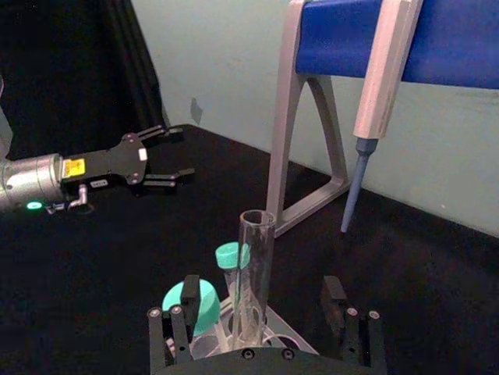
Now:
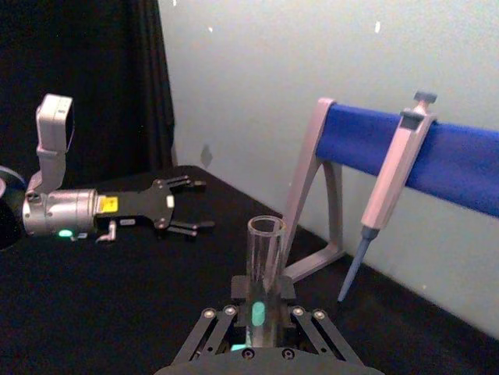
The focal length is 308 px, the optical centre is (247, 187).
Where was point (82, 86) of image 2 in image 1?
[50, 57]
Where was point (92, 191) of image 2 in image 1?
[53, 156]
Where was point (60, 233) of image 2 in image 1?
[28, 206]
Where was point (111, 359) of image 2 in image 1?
[105, 328]
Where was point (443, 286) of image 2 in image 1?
[466, 201]
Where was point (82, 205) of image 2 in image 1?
[43, 172]
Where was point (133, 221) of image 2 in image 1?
[105, 181]
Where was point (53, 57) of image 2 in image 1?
[10, 29]
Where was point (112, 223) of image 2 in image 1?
[82, 186]
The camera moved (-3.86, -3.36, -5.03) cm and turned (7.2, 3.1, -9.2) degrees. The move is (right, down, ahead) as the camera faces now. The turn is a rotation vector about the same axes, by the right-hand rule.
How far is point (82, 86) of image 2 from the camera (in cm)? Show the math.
In image 1: (50, 57)
Lens distortion: small
Without the rotation = (50, 57) rotated by (-7.2, -3.1, 9.2) degrees = (57, 67)
Disparity in x = 57 - 82 = -25 px
Pixels from centre = 57 - 247 = -190 px
Depth = (focal length × move right - pixels from centre × move ahead) / disparity = (308 × (-3.86) - (-190) × (-5.03)) / (-25) = (-1188.88 - 955.7) / (-25) = -2144.58 / (-25) = 85.8 cm
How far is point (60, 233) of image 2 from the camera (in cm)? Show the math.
In image 1: (28, 206)
Lens distortion: small
Without the rotation = (28, 206) rotated by (-7.2, -3.1, 9.2) degrees = (-4, 208)
Disparity in x = -4 - 60 = -64 px
Pixels from centre = -4 - 247 = -251 px
Depth = (focal length × move right - pixels from centre × move ahead) / disparity = (308 × (-3.86) - (-251) × (-5.03)) / (-64) = (-1188.88 - 1262.53) / (-64) = -2451.41 / (-64) = 38.3 cm
